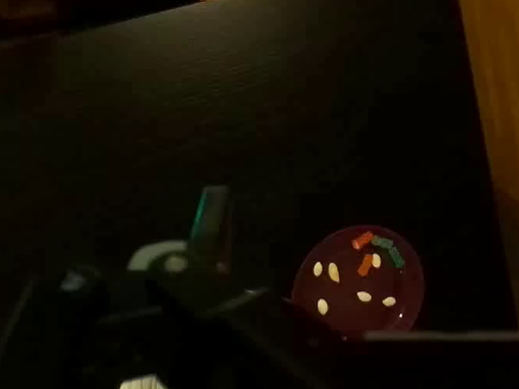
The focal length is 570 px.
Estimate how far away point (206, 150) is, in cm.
66.9
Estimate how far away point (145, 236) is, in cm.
66.2
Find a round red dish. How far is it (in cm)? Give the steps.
Location: (342, 290)
Endpoints: (292, 287), (424, 273)
Size in the image = √((424 - 292)² + (287 - 273)²) = 133 px
Actual size ≈ 18.4 cm
Depth = focal length · actual size / size in the image = 570 · 18.4 / 133 = 78.9 cm
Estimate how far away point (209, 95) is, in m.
0.66
